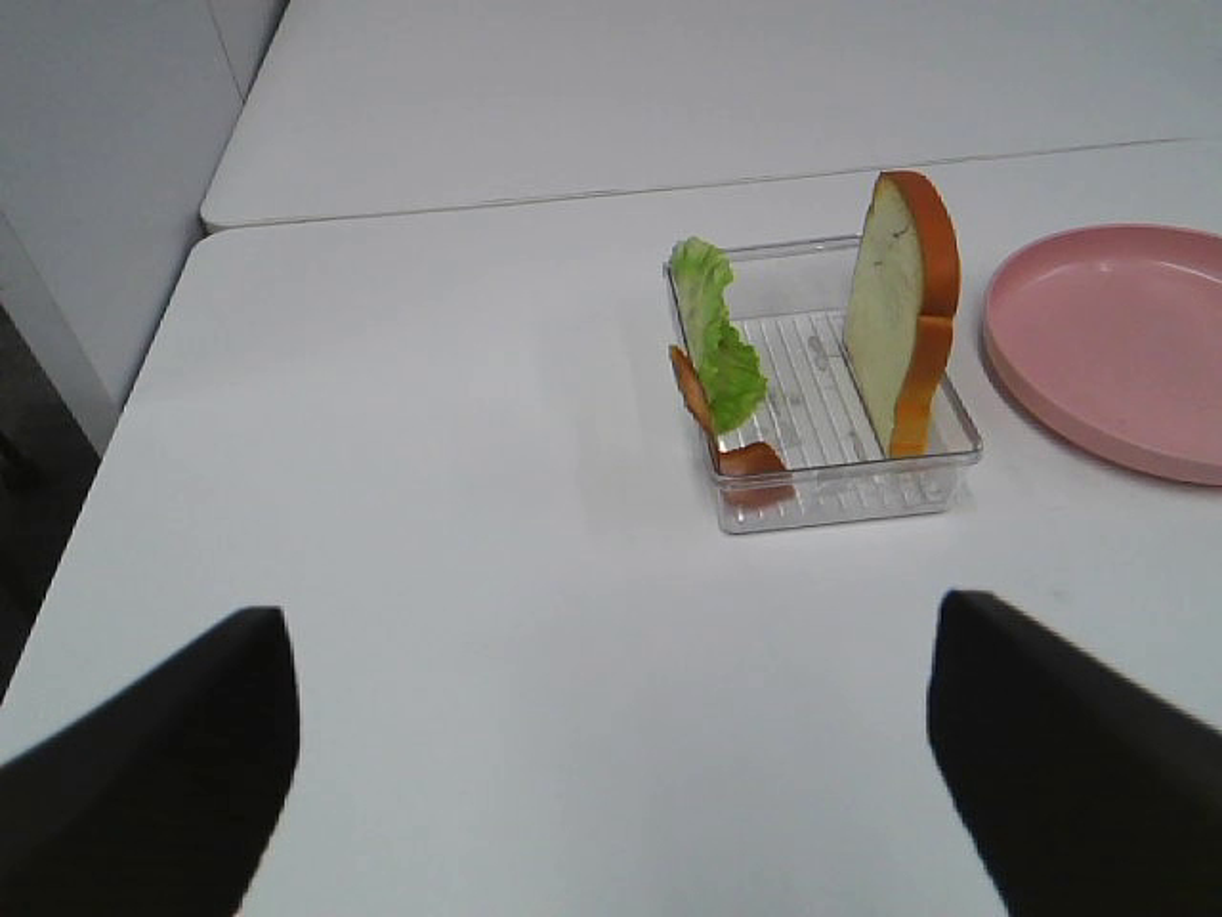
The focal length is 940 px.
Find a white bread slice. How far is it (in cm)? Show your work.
Pixel: (905, 276)
Opposite edges: (882, 448), (921, 174)
Size in pixels = √((921 - 882)² + (448 - 174)²) = 277 px
Physical size ≈ 14.5 cm
Depth = focal length · physical size / size in pixels = 940 · 14.5 / 277 = 49.2 cm
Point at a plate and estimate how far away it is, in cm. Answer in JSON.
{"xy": [1100, 314], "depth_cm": 59.0}
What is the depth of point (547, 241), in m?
0.69
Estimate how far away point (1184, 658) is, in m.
0.43
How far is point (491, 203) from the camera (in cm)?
72.7
